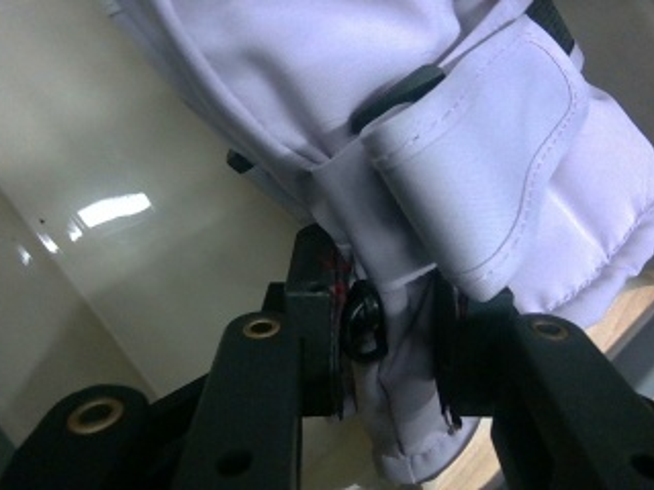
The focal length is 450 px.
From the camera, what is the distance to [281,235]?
16.5 centimetres

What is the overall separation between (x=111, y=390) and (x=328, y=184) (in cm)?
4.7

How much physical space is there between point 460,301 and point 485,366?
13mm

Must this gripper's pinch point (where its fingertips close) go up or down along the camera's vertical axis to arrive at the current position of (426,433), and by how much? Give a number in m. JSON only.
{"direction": "down", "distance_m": 0.031}

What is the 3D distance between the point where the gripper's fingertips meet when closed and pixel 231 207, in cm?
7.2

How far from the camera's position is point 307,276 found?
0.08 metres

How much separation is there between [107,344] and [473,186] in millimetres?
125

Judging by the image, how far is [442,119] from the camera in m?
0.07

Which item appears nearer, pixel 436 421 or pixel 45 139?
pixel 436 421

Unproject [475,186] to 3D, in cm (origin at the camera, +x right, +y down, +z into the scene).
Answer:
(2.5, -1.0, 7.3)

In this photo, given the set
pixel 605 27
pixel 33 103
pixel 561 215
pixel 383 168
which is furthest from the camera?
pixel 33 103

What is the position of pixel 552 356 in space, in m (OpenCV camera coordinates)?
(0.033, 0.016, 0.064)

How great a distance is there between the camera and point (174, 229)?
15.8 centimetres

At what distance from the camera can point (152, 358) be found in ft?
0.48

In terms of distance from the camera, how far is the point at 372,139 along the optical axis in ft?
0.23

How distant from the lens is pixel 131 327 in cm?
14.8

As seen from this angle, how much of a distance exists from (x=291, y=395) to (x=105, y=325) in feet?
0.36

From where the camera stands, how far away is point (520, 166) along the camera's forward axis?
78 mm

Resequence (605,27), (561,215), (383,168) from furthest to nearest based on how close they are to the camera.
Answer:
(605,27)
(561,215)
(383,168)

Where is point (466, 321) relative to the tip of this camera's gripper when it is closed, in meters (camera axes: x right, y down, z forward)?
(0.012, 0.006, -0.037)

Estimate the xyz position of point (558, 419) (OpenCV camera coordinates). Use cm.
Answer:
(2.9, 2.2, 5.4)

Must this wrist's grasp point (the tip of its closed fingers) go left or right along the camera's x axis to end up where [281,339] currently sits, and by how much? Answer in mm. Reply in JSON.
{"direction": "left", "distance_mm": 19}

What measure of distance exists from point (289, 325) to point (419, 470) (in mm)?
47

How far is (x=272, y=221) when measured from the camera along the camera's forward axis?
6.52 inches

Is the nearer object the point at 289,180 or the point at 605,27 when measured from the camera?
the point at 289,180

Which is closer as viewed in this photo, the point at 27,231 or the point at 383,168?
the point at 383,168

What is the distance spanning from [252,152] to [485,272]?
0.05 metres
